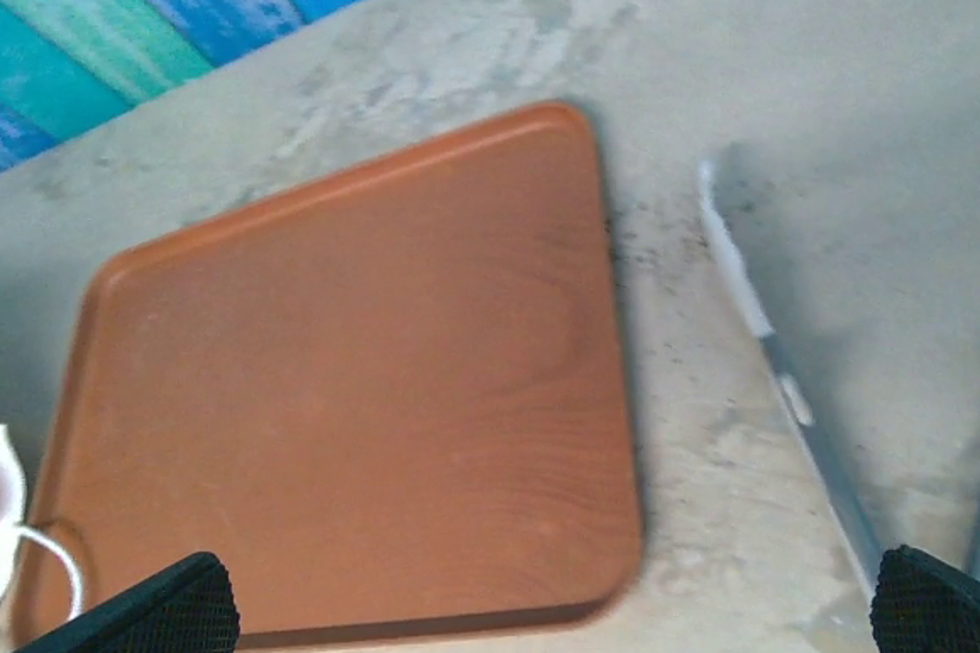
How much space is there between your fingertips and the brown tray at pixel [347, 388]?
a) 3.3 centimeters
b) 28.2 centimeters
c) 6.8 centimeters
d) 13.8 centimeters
b

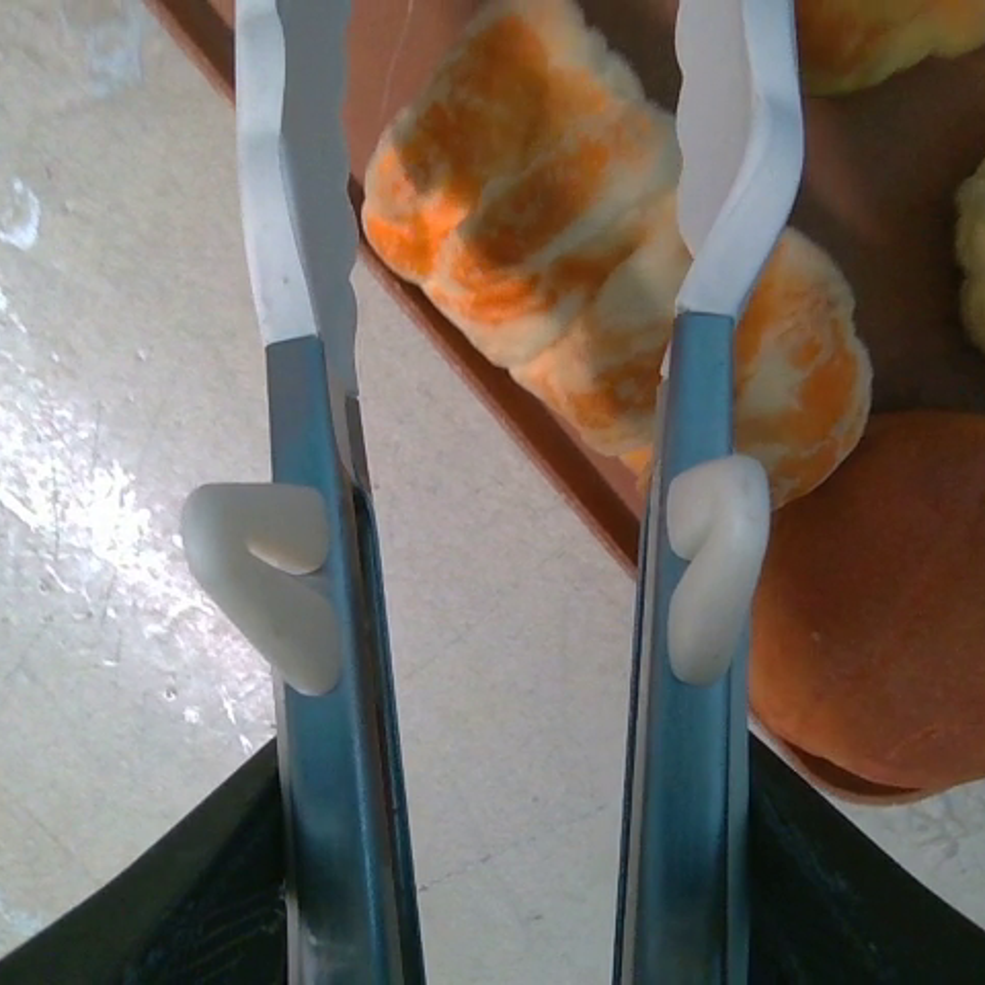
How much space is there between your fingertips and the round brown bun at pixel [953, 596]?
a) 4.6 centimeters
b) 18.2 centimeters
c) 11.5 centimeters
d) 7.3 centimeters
c

